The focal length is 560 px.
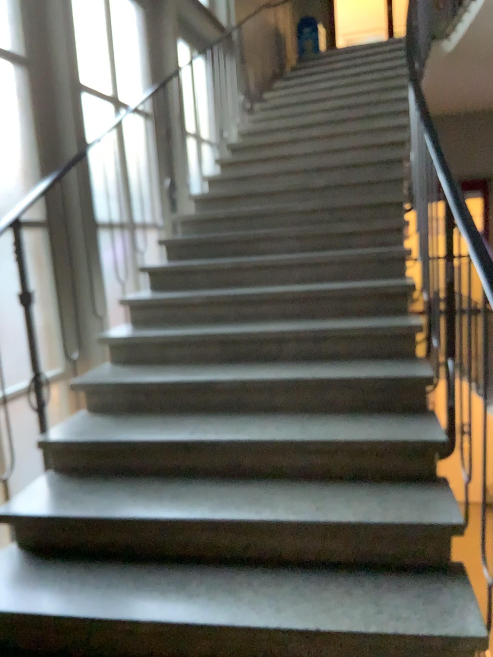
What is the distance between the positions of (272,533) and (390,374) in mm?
868

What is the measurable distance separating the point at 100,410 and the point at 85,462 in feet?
1.07

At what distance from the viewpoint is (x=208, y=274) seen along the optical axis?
3346 mm

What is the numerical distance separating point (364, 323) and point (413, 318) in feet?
0.75

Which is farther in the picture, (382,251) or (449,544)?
(382,251)

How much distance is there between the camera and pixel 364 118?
471cm

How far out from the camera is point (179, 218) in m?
4.15

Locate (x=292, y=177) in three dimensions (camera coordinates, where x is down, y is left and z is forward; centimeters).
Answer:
(-109, -36, 424)

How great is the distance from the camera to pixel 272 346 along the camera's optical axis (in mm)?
2703

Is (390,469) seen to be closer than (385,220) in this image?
Yes

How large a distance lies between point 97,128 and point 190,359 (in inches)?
64.3

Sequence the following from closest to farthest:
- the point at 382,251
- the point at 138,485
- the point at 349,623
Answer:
the point at 349,623 < the point at 138,485 < the point at 382,251

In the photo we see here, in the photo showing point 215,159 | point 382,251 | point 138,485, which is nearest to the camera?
point 138,485

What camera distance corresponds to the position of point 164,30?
178 inches

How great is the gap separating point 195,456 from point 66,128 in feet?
6.94

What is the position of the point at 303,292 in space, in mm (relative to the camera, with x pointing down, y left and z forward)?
(-155, -311, 3023)

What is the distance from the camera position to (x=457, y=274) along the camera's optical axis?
1.95 meters

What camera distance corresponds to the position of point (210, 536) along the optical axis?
1892mm

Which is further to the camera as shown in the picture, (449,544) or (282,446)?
(282,446)

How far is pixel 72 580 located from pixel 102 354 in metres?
1.60

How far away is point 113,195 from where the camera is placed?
3434mm

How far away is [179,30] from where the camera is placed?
15.5ft

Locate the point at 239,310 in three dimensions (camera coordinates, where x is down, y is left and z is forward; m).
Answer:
(-0.06, 0.04, 2.99)
